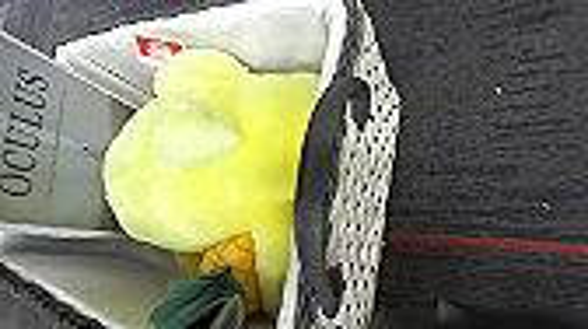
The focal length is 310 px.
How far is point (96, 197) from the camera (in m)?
0.322
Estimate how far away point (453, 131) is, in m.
0.308
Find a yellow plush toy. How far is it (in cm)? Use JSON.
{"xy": [201, 162], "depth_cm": 22.6}
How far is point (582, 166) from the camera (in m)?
0.256
